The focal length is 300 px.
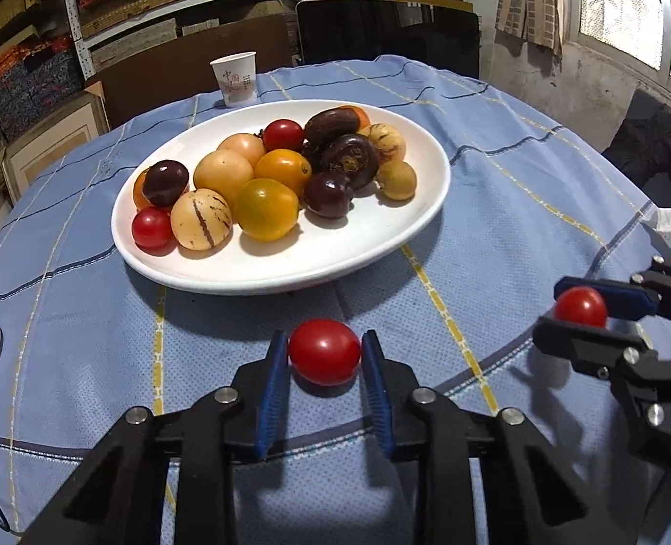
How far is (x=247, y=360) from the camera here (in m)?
0.141

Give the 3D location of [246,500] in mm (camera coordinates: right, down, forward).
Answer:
(-37, 98, 96)

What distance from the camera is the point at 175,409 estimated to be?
0.400 feet

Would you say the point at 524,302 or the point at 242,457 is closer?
the point at 242,457

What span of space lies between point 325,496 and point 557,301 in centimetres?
13.2

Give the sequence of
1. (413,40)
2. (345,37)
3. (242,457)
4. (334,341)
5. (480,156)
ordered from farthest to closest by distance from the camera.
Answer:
(413,40) → (345,37) → (480,156) → (334,341) → (242,457)

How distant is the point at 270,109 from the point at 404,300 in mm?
254

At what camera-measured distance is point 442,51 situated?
1.141m

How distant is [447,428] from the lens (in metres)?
0.066

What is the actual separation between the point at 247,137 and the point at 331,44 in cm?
115.7

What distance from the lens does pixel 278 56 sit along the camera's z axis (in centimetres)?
100.9

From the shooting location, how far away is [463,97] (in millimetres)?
385

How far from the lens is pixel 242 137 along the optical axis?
0.670 feet

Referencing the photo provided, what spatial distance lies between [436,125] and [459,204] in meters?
0.137

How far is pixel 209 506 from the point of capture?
4.2 cm

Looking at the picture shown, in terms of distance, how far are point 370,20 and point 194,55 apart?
205.9cm

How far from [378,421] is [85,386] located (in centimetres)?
17.1

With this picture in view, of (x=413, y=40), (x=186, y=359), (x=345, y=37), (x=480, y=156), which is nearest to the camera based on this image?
(x=186, y=359)

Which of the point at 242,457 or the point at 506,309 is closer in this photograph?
the point at 242,457

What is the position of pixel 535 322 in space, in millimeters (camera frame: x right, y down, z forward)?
(117, 30, 144)

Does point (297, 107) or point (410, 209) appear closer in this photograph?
point (410, 209)

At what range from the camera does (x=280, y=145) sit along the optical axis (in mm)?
204

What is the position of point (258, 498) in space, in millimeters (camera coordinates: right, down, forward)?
(-31, 97, 97)
